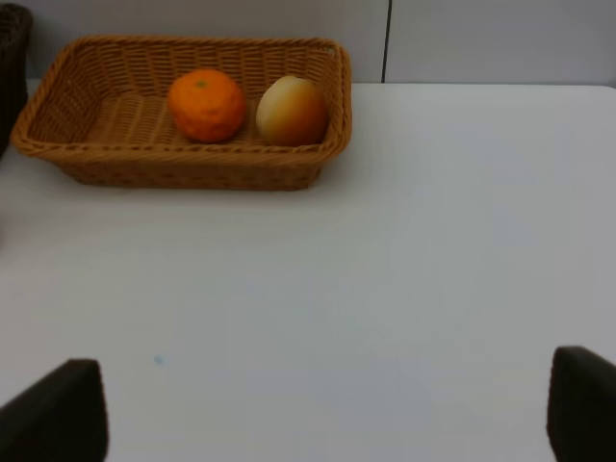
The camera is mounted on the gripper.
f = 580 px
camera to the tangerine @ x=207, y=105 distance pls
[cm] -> Maybe 55.6 centimetres.
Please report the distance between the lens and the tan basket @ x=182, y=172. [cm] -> Approximately 52.9 centimetres.
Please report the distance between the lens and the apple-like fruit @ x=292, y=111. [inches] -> The depth is 20.7 inches.
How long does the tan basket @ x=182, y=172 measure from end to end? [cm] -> 30.1 centimetres or so.
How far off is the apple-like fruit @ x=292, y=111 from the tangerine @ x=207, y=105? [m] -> I get 0.088 metres.
